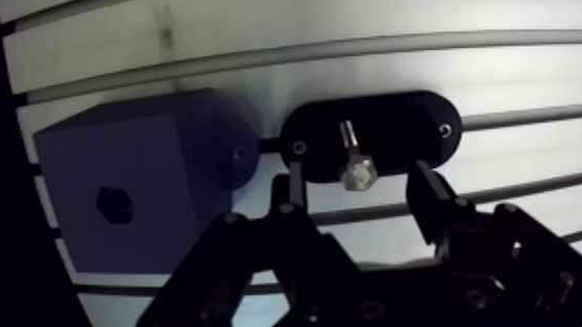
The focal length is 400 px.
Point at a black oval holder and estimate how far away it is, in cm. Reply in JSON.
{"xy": [408, 125], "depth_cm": 20.7}
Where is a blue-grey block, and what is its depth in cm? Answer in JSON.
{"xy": [132, 163], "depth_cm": 15.8}
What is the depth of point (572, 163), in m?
0.23
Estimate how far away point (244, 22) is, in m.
0.21
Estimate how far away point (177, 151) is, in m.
0.15
